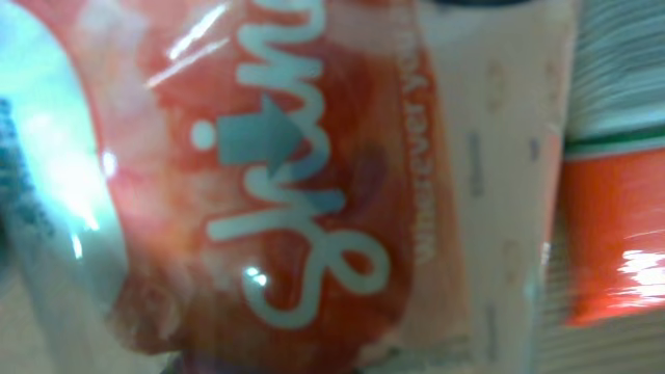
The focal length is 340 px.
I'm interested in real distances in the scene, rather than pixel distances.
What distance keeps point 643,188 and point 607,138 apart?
0.016 m

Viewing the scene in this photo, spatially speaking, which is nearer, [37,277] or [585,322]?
[585,322]

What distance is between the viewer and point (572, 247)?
0.350ft

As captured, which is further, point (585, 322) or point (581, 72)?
point (585, 322)

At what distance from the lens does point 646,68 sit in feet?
0.259

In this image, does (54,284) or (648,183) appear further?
(54,284)

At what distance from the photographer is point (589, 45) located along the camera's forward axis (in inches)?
3.30

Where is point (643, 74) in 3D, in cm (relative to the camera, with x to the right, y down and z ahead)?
(7.5, -2.7, 8.0)

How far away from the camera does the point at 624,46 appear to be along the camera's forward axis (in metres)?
0.080

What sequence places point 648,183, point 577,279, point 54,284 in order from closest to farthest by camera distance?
1. point 648,183
2. point 577,279
3. point 54,284

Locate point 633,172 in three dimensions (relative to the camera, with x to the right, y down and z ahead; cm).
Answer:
(7.9, -0.3, 8.7)

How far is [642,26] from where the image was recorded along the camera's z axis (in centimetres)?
7.7

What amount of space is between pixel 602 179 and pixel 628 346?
75 mm

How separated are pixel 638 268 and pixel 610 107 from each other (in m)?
0.047

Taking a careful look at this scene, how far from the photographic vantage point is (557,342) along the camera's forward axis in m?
0.124

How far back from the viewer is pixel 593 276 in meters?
0.103

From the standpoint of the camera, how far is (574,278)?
11.2cm

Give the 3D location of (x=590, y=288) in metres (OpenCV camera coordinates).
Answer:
(0.083, 0.033, 0.106)

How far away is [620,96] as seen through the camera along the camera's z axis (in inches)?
3.26

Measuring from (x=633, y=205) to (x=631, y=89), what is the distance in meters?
0.031

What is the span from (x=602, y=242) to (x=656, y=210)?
0.052 ft

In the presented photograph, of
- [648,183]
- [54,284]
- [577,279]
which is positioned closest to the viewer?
[648,183]

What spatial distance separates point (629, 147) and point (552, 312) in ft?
0.220
